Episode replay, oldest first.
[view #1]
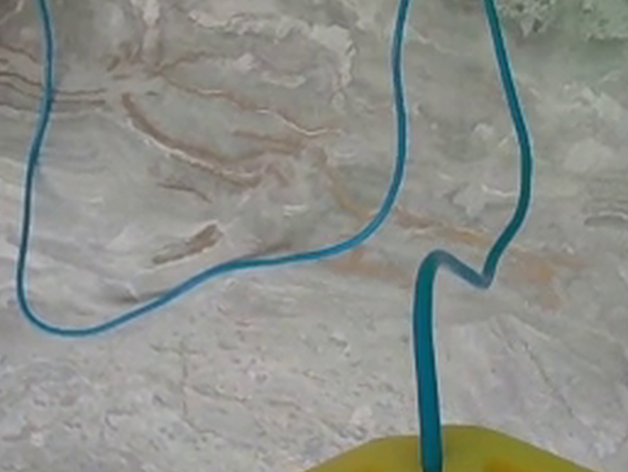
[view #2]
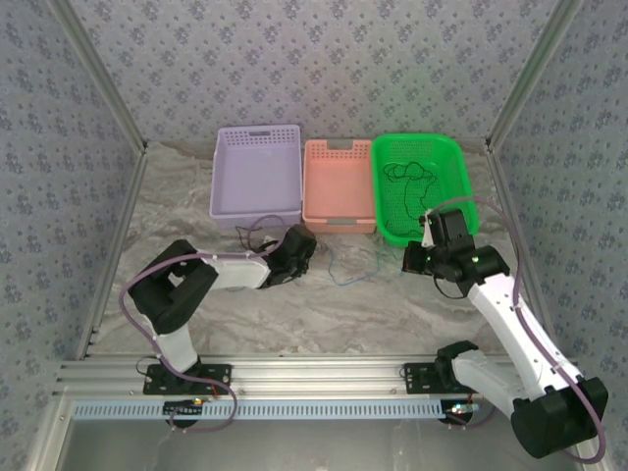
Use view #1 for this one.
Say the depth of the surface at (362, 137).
26.1 cm
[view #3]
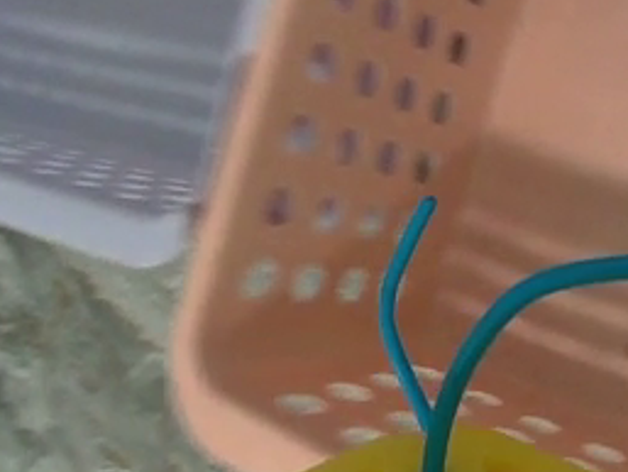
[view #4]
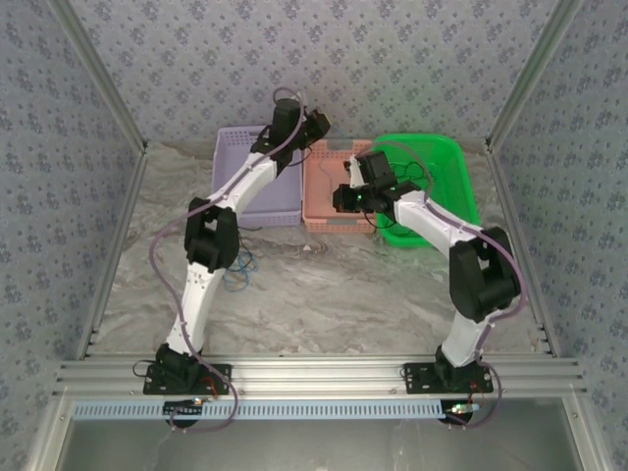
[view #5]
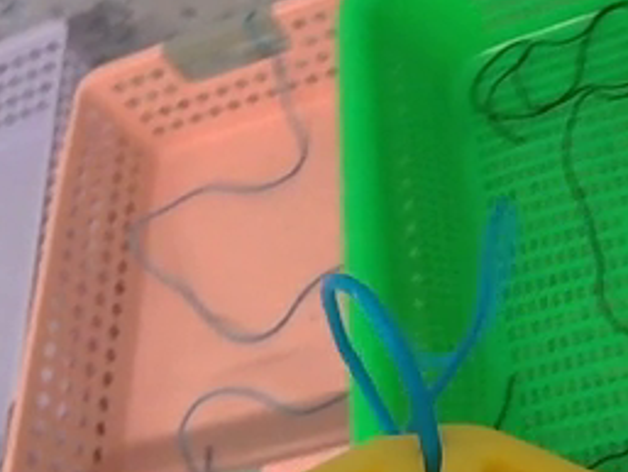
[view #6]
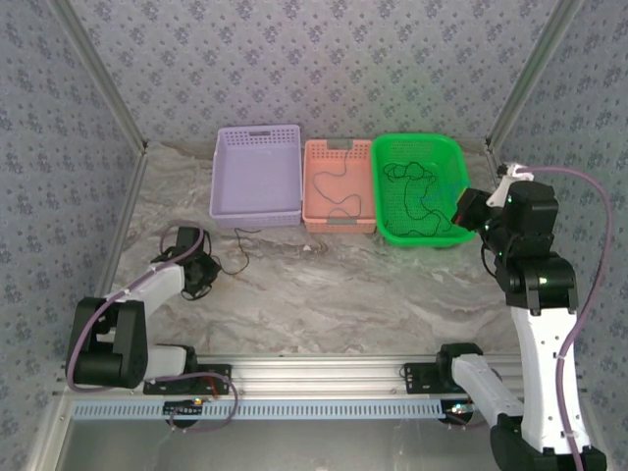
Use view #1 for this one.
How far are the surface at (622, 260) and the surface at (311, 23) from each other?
10.7 cm
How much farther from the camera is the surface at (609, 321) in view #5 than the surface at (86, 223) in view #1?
17.0 cm
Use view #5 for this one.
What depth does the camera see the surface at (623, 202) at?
49.7 cm
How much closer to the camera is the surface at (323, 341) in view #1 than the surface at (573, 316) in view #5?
21.3 cm
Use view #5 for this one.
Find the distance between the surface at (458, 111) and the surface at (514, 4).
7.5 cm
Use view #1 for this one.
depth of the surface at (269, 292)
27.5 cm
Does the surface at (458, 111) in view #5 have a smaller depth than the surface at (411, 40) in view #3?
No
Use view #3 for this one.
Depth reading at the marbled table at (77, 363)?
32.2 cm
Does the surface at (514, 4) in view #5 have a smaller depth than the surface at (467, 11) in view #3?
No
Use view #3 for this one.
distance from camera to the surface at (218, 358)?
18.6 cm
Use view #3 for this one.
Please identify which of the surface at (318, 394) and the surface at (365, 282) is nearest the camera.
The surface at (318, 394)
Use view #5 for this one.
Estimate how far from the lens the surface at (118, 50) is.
77.1 cm
